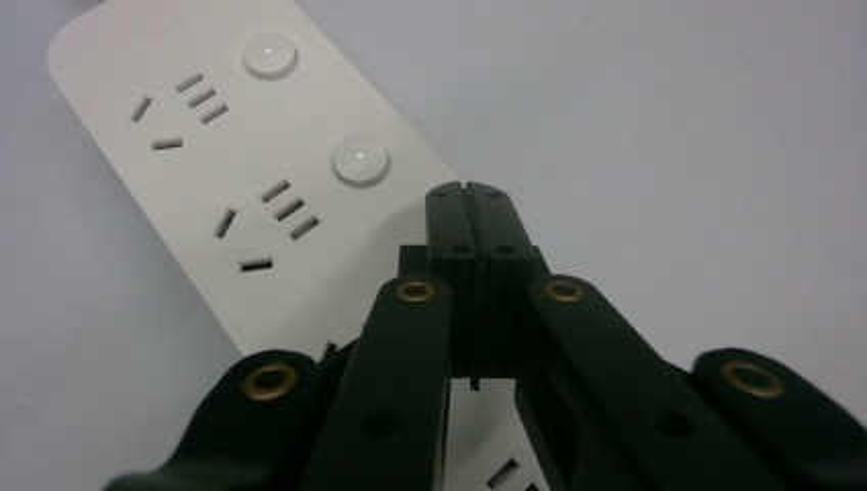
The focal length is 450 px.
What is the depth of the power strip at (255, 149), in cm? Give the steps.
Real size ≈ 6.7 cm
Endpoints: (151, 222), (361, 77)
Apparent size = √((361 - 151)² + (222 - 77)²) = 255 px
Distance from the camera = focal length · real size / apparent size = 450 · 6.7 / 255 = 11.8 cm
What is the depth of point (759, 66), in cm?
17.2
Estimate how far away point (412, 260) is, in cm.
9.2
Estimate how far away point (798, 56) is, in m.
0.175
